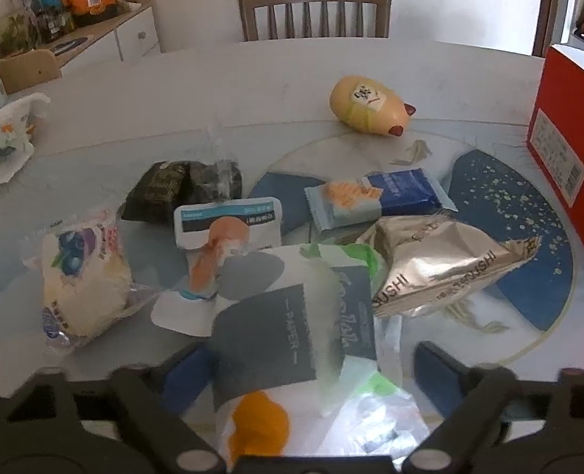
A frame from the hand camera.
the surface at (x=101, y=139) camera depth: 39.9 cm
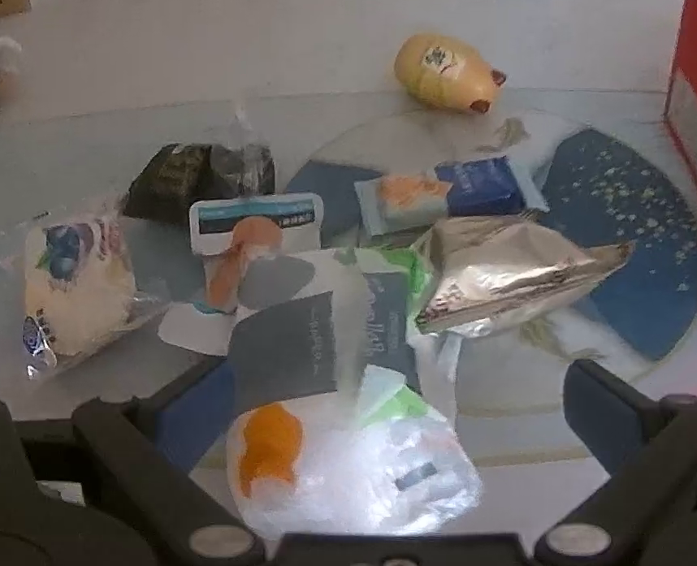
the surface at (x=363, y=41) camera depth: 49.6 cm
